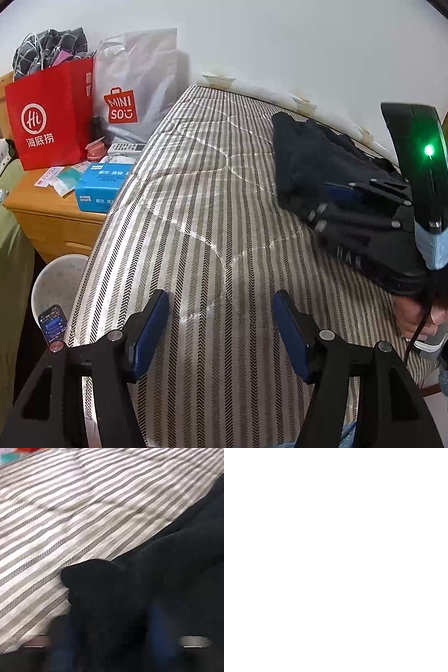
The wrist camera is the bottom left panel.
lens-to-mattress at 0,529 distance (metres): 0.173
estimated depth of pixel 66,492 (metres): 0.215
pixel 174,640 depth from viewpoint (metres): 0.083
pixel 103,520 camera range (metres): 0.202
nearest pick (pixel 157,551, pixel 45,670): pixel 45,670
pixel 11,624 distance from viewpoint (metres): 0.134
